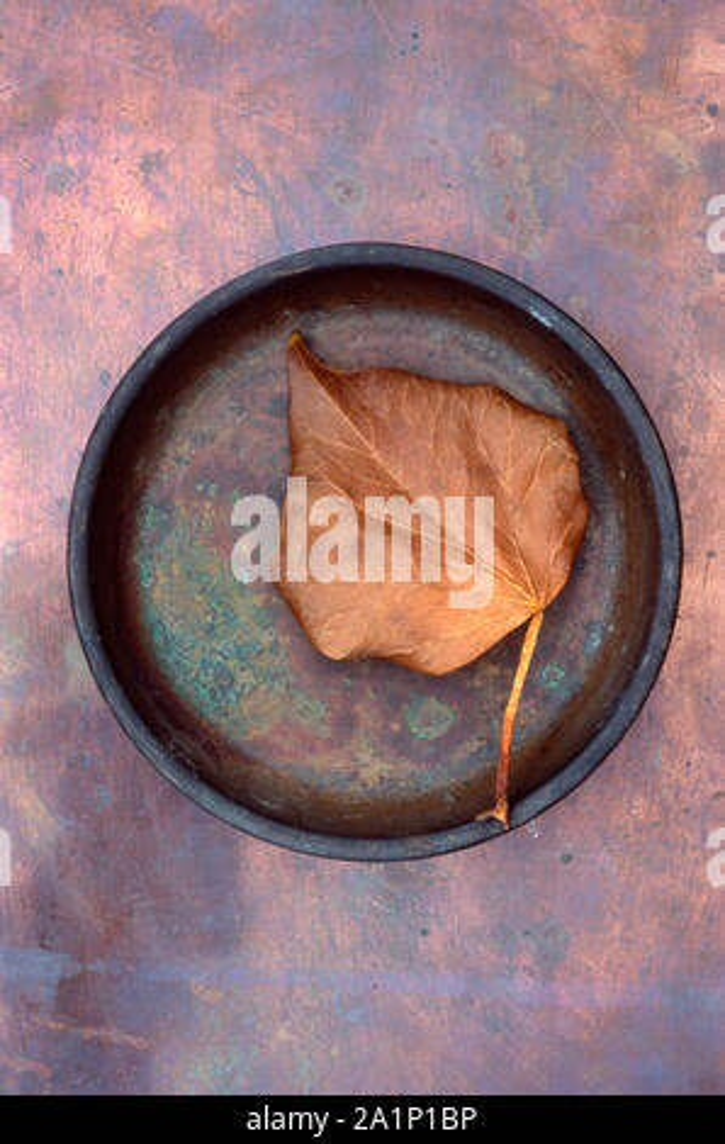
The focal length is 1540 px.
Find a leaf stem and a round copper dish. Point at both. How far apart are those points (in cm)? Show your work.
Leaf stem: pixel (512, 719), depth: about 40.6 cm
Round copper dish: pixel (249, 638), depth: about 42.3 cm
Offset across the image: about 7.4 cm
Depth offset = 42.3 - 40.6 = 1.7 cm
Straight-line distance = sqrt(offset across the image^2 + depth offset^2) = sqrt(7.4^2 + 1.7^2) = 7.6 cm
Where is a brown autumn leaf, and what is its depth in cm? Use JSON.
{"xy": [431, 466], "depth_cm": 39.1}
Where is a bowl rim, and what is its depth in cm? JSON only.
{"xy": [538, 315], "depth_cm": 38.9}
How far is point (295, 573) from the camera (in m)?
0.397
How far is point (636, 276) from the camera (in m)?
0.433
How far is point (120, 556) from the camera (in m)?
0.421
